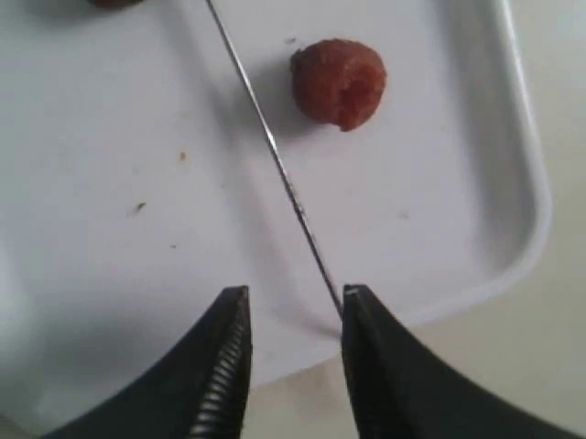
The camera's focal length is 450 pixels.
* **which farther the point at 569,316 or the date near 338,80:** the point at 569,316
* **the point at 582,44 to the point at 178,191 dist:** 5.7 inches
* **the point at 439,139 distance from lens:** 6.0 inches
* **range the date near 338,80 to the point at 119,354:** 4.5 inches
